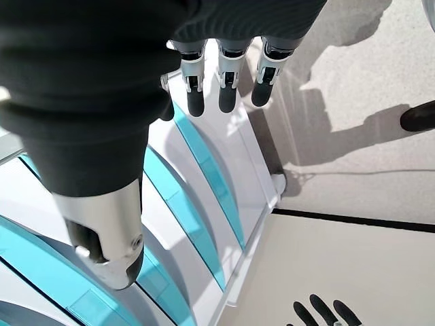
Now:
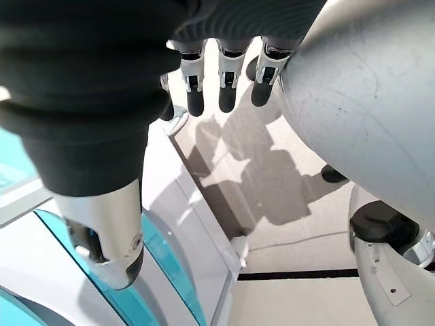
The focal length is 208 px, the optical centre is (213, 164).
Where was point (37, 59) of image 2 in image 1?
on the gripper
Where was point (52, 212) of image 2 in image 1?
hidden
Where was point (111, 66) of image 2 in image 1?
on the gripper
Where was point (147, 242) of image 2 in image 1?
[198, 162]
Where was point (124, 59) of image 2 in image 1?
on the gripper
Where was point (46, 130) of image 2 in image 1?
on the gripper
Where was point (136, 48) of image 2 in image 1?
on the gripper
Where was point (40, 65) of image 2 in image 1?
on the gripper
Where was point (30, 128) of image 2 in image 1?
on the gripper
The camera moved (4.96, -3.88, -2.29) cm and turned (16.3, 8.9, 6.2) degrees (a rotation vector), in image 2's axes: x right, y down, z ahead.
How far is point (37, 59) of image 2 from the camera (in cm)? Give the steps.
Match in image 1: it moves with the camera, so can't triangulate
Depth: about 4.1 cm
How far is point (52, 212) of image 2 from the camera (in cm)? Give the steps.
Match in image 1: hidden, so can't triangulate
Depth: about 35.8 cm
